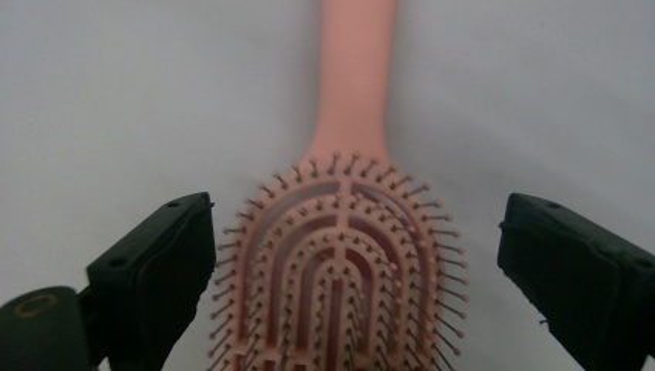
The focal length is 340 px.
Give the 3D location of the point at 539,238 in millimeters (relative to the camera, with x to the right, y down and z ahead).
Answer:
(51, 12, 79)

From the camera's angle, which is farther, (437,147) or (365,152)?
(437,147)

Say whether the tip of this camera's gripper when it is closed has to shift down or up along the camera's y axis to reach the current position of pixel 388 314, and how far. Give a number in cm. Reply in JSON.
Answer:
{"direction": "down", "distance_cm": 3.1}

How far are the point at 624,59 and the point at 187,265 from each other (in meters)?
0.165

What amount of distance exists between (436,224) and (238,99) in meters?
0.083

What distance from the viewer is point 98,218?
116 mm

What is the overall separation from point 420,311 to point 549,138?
0.258 ft

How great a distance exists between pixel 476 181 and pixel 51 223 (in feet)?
0.492

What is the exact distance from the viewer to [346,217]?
0.099m

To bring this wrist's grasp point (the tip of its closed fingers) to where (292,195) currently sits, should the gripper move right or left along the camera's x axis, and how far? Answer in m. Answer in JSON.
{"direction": "left", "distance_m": 0.019}

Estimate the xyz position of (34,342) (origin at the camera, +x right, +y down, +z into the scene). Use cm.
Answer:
(-4.3, 2.3, 4.9)

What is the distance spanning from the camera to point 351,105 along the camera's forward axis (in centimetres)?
9.8

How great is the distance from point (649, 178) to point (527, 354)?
0.078 m

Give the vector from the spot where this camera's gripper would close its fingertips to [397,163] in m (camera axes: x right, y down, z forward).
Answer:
(0.017, -0.017, 0.007)

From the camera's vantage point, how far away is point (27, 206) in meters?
0.115

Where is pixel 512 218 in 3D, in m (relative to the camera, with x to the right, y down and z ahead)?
(0.049, 0.009, 0.088)

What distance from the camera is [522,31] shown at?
124 millimetres

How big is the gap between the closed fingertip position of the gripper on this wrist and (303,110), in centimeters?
4.0

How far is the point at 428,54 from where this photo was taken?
0.122 metres

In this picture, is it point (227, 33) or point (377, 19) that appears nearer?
point (377, 19)

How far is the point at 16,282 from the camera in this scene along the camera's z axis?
114 mm

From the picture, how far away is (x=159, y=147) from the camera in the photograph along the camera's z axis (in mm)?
118

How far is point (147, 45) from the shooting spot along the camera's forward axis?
0.394 ft

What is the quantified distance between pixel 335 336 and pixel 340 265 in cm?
2.2

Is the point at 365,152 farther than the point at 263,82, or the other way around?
the point at 263,82
